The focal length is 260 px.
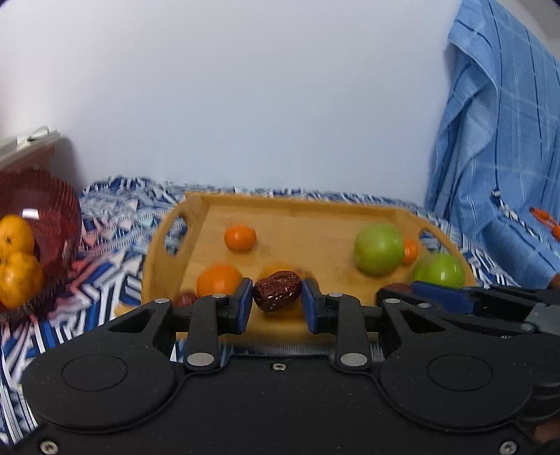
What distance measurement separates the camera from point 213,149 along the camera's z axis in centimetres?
52.7

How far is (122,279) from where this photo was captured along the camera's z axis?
239 mm

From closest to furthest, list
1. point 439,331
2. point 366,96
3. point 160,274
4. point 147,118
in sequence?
point 439,331
point 160,274
point 147,118
point 366,96

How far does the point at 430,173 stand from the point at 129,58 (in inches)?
31.47

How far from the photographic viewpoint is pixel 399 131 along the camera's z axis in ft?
1.86

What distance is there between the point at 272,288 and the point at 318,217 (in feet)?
0.83

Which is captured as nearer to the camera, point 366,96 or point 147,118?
point 147,118

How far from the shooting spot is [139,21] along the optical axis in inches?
14.07

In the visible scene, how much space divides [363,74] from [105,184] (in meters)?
0.62

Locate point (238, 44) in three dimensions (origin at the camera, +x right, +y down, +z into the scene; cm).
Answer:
(-8.0, -34.8, 42.9)

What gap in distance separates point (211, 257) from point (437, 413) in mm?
265

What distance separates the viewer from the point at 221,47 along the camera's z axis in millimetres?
426

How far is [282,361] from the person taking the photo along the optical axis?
0.06 m

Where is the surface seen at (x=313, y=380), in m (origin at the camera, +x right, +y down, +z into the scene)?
(0.008, 0.038, 0.054)

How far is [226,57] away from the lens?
17.24 inches

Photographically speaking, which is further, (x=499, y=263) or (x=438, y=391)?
(x=499, y=263)

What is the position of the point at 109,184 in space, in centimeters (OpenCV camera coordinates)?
(-37.6, -8.2, 49.1)

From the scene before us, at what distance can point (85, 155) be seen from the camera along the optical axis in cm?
47.1

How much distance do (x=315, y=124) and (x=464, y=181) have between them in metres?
0.39

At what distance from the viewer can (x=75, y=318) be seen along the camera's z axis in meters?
0.18

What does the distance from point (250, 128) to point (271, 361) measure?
0.51m

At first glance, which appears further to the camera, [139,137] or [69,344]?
[139,137]

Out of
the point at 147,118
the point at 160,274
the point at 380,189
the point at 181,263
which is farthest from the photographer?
the point at 380,189
